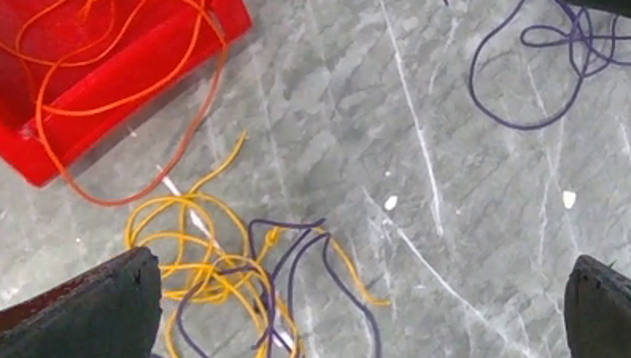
How far from the camera would you say the point at (530, 169) is?
37.8 centimeters
How far from the camera would you say the point at (245, 131) is?
35.0 centimeters
How far from the camera would you say the point at (496, 179) is?
37.4 centimeters
How far from the camera would you say the point at (436, 333) is?
35.9 centimeters
How far from the camera would you say the point at (80, 2) is?
33.8 centimeters
